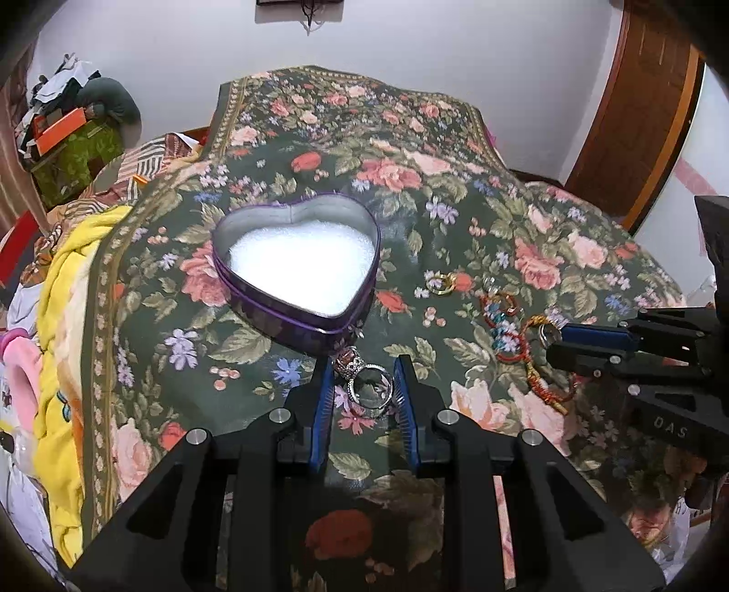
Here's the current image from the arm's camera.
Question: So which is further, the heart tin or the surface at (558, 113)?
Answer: surface at (558, 113)

